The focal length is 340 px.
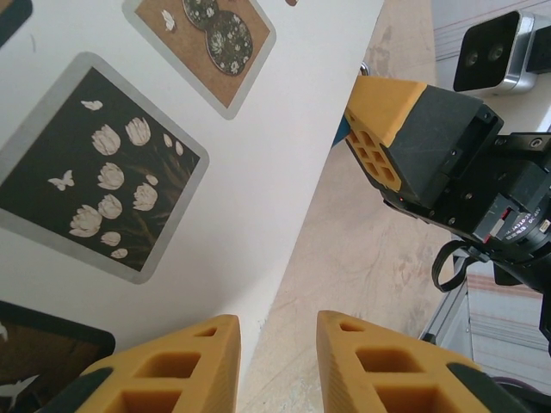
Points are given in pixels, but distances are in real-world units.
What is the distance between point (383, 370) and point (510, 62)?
0.193 meters

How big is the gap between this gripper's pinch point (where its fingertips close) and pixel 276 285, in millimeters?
22

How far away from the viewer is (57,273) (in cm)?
6.6

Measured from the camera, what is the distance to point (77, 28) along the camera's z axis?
0.067 meters

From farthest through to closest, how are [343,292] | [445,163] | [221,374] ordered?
[343,292] > [445,163] > [221,374]

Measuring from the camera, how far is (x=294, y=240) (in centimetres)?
12.1

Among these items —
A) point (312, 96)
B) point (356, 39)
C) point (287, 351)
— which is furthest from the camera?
point (287, 351)

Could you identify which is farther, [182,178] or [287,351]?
[287,351]

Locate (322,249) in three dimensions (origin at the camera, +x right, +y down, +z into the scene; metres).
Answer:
(0.042, 0.038, 0.282)

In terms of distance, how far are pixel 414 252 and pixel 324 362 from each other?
39.6cm

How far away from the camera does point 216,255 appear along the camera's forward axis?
95 mm

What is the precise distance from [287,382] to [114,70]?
24.7 centimetres

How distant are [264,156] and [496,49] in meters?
0.173

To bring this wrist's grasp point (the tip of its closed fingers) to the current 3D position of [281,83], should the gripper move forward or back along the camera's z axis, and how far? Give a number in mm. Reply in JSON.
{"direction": "forward", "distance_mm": 20}

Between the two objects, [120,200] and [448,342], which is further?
[448,342]

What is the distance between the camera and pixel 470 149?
0.180 m

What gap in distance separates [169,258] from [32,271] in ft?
0.095

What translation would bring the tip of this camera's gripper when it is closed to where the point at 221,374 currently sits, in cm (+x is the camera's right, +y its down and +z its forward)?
(-1.1, 0.1, -2.5)

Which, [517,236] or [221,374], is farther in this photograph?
[517,236]

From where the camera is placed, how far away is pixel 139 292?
7.9 cm

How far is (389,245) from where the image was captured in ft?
1.241

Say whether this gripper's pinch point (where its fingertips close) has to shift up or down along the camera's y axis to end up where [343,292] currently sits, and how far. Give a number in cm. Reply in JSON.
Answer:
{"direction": "down", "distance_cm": 4.7}

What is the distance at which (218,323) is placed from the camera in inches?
3.30

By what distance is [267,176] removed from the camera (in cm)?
11.0

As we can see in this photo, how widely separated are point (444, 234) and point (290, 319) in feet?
1.251

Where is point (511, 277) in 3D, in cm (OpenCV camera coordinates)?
(15.9, 4.9, 22.0)

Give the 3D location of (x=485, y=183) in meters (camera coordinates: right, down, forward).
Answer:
(0.106, -0.010, 0.166)
